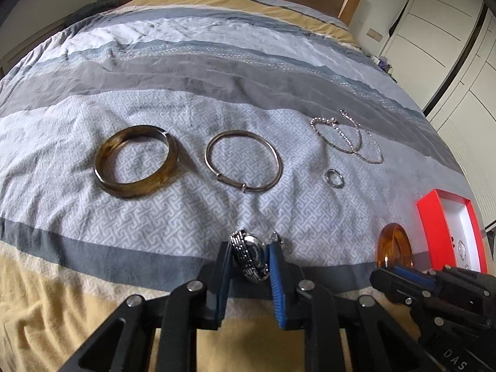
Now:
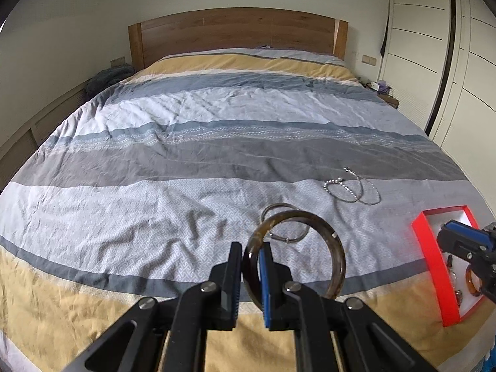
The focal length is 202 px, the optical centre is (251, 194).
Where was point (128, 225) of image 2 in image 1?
[35, 150]
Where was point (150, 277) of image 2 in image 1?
[36, 227]
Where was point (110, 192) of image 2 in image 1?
[38, 114]
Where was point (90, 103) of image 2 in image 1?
[61, 33]
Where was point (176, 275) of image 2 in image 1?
[64, 227]
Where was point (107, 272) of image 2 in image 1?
[3, 215]
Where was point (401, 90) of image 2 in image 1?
[401, 73]
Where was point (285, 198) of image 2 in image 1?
[251, 126]
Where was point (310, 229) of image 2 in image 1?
[283, 176]
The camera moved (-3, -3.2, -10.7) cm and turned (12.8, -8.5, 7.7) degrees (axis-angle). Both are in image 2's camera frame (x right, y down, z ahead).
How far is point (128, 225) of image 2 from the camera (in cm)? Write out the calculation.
Same point in image 1: (35, 150)
Lens distortion: too large to triangulate
Estimated depth: about 26.2 cm
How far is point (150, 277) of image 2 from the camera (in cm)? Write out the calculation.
Same point in image 1: (36, 227)
Lens distortion: too large to triangulate
Estimated depth: about 21.2 cm
